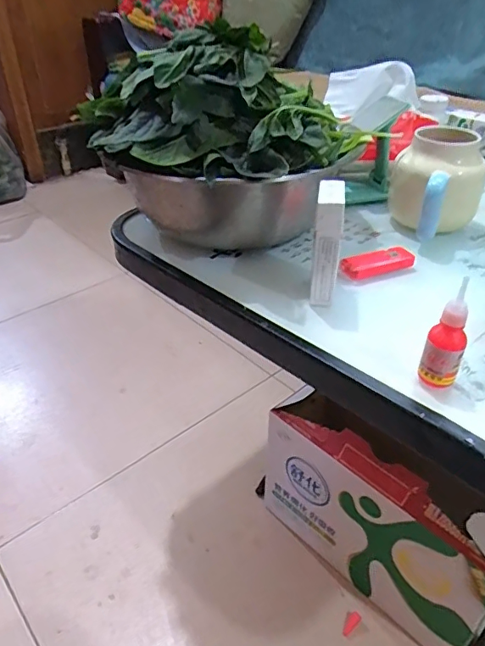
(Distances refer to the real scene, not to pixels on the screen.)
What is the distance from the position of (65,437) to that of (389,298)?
0.728 m

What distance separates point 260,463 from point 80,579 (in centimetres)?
33.2

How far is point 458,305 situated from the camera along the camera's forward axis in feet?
1.091

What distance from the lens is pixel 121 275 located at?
1.454m

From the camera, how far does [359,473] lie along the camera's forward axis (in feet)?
2.014

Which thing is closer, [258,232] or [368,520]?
[258,232]

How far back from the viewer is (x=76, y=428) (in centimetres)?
97.5

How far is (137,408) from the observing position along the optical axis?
1016 millimetres

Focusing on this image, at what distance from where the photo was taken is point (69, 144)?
2173mm

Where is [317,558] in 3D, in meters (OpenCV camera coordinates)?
(0.109, 0.343, 0.724)

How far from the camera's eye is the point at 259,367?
110.4 centimetres

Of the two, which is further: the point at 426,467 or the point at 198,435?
the point at 198,435

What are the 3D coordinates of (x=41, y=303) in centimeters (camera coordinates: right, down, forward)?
(-54.8, -5.2, 135.7)

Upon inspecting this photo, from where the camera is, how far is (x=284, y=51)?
74.60 inches

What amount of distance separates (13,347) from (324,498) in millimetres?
852

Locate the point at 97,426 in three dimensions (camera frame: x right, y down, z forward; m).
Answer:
(-0.285, 0.204, 0.975)

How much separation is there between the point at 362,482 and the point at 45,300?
105.5cm

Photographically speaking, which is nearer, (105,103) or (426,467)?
(105,103)

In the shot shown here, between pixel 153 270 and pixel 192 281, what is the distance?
0.062 m

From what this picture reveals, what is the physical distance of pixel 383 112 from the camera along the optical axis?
0.612 meters

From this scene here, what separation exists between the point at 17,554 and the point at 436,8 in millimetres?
1781

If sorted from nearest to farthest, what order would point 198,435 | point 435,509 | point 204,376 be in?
point 435,509, point 198,435, point 204,376

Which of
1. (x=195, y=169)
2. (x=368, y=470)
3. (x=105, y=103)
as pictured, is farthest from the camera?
(x=368, y=470)
